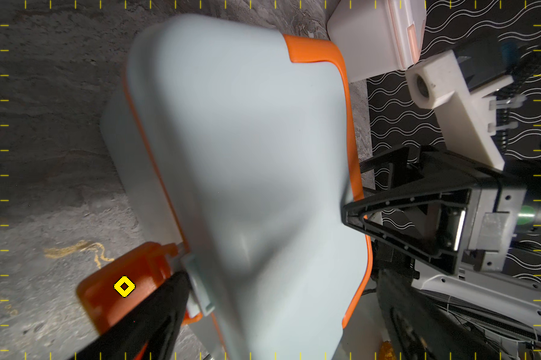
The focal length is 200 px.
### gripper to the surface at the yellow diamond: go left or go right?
Left

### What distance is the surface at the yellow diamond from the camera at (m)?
0.083 meters

